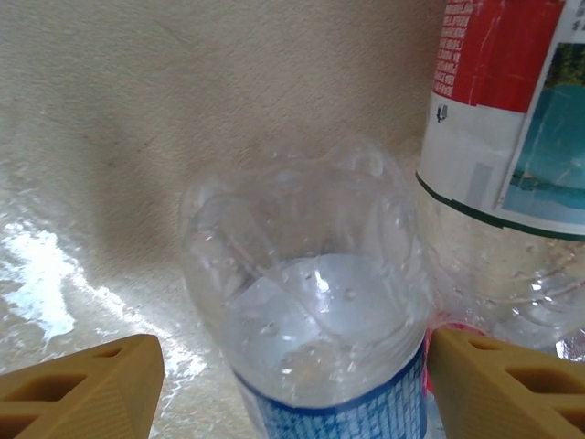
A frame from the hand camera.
[request] Which lies at a shorter distance from the camera: the surface at column 543, row 203 or the surface at column 51, row 282? Tell me briefly.
[reply] Should be the surface at column 543, row 203.
[request] Let me know how far beyond the surface at column 515, row 381 the surface at column 66, row 54 sits along the viewing direction. [centimeters] Answer in a sentence.
[reply] The gap is 2.3 centimetres.
[request] I want to know how far the surface at column 25, row 110 is from the camera. [centimeters] Tell me briefly.
[reply] Approximately 8.8 centimetres.
[request] How far do you reckon the surface at column 543, row 203 is from the surface at column 54, row 96? [centimeters] Tell me briefly.
[reply] ~12.0 centimetres
[request] Please tell me the depth of the surface at column 200, row 48 as seen from the camera. [centimeters] Tell me briefly.
[reply] 9.6 centimetres from the camera.
[request] From where this photo was taken, how far away is the surface at column 54, row 96? [centimeters] Tell me briefly.
[reply] Estimated at 8.9 centimetres.
[request] Distance from the surface at column 25, row 110 to the surface at column 200, row 48? [centimeters] Tell me briefly.
[reply] About 4.7 centimetres.
